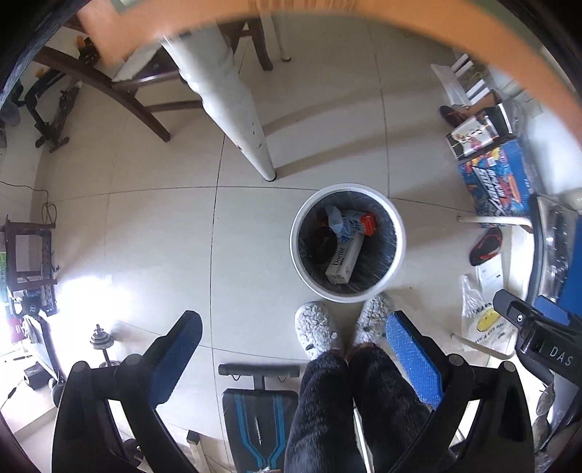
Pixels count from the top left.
Q1. Work out how far the white table leg seen at (251, 135) is from the camera's viewpoint. [centimeters] Tell me briefly.
A1. Somewhere near 35.9 cm.

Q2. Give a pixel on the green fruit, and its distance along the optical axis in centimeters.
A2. I don't see a green fruit.

Q3. Is the surface at (410, 102) located more distant from the camera compared to the surface at (392, 235)? True or false?
A3. true

Q4. Give a pixel on the white round trash bin, and its distance along the optical axis in centimeters.
A4. (394, 262), 45.3 cm

